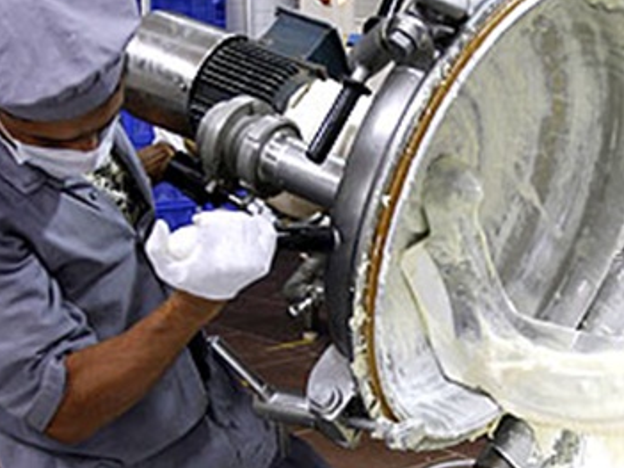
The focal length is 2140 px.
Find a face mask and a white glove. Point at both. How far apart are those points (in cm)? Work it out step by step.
Face mask: pixel (56, 153), depth ≈ 275.7 cm
White glove: pixel (214, 253), depth ≈ 260.3 cm
Gap in the image plane ≈ 26.4 cm
Depth gap = 275.7 − 260.3 = 15.4 cm
Distance = √(gap in the image plane² + depth gap²) = √(26.4² + 15.4²) = 30.6 cm
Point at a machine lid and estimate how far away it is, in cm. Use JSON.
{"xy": [527, 164], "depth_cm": 277.0}
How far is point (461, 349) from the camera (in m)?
2.629
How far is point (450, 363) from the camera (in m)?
2.632
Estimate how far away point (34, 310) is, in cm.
272.3
